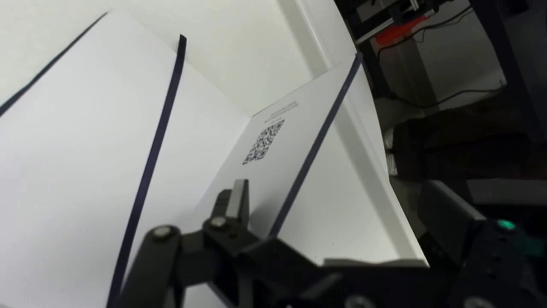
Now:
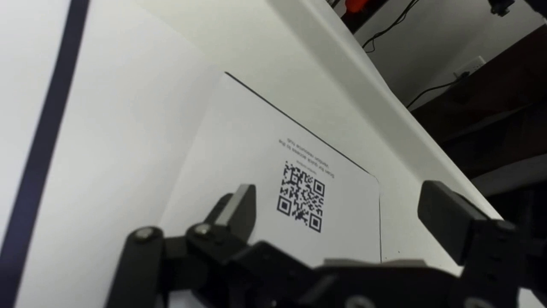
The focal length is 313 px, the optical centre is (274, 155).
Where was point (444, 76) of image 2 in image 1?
[485, 82]
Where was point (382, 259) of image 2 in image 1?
[320, 249]
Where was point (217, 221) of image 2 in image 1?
on the gripper
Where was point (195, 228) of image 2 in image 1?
on the gripper
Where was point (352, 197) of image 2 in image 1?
[314, 207]
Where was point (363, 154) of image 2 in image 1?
[333, 179]
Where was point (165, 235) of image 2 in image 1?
on the gripper
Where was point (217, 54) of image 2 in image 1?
[253, 98]
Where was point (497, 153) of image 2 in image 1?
[501, 173]
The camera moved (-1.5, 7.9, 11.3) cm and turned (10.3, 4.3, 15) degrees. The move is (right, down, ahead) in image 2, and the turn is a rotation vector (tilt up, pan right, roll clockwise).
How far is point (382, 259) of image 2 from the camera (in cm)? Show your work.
Match in image 1: (320, 249)
Lens distortion: small
Corrected for the turn = (320, 249) rotated by (-10.3, -4.3, -15) degrees = (330, 299)
Shift in x = 330 - 382 = -52 px
Pixels from centre = 330 - 274 = 56 px
Depth = (focal length * move right - pixels from centre * move ahead) / shift = (313 * (-1.5) - 56 * 11.3) / (-52) = (-469.5 - 632.8) / (-52) = -1102.3 / (-52) = 21.2 cm
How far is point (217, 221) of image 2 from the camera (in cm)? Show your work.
Match in image 1: it moves with the camera, so can't triangulate
Depth ≈ 11.7 cm
